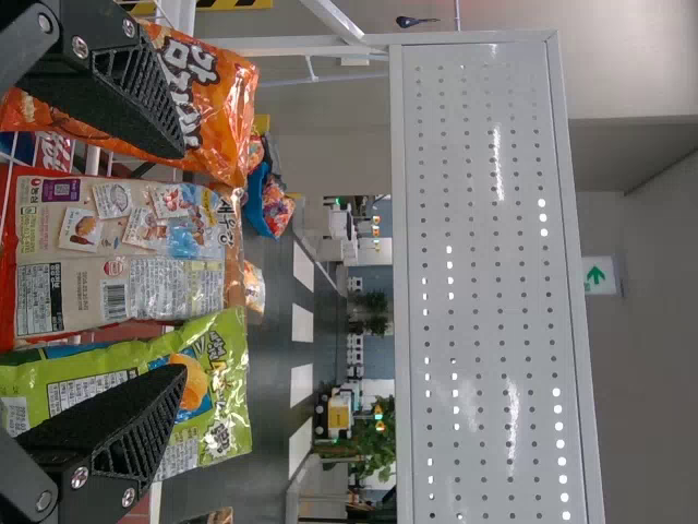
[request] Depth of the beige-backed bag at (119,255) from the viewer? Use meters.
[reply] ~0.381 metres
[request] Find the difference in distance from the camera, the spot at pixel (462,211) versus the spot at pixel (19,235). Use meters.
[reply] ~0.091 metres
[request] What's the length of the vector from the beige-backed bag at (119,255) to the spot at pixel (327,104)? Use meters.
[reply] ~1.569 metres
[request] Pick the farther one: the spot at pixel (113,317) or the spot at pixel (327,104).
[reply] The spot at pixel (327,104)
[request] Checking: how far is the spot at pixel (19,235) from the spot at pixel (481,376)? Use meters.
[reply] ~0.432 metres
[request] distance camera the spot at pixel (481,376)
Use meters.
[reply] ~0.416 metres
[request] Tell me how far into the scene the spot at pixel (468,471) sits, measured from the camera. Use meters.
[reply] ~0.396 metres
